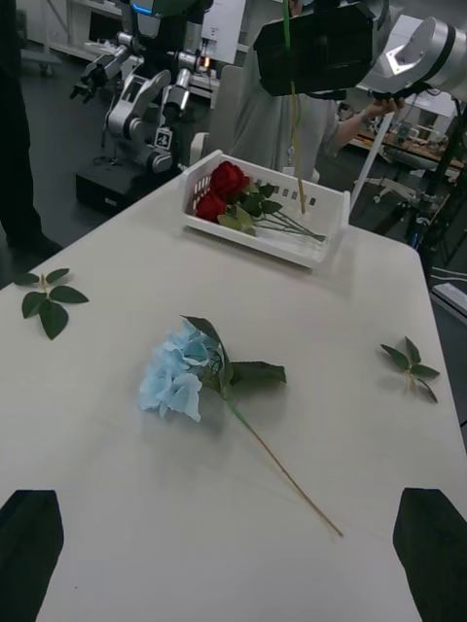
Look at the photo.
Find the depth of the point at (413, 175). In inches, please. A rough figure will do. 160 inches.
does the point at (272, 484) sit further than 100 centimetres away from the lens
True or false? False.
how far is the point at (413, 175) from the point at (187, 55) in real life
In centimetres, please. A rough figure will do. 293 centimetres.
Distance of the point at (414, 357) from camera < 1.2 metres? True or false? True.
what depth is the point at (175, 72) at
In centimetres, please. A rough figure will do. 219 centimetres.
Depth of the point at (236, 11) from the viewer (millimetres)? 2712 millimetres.
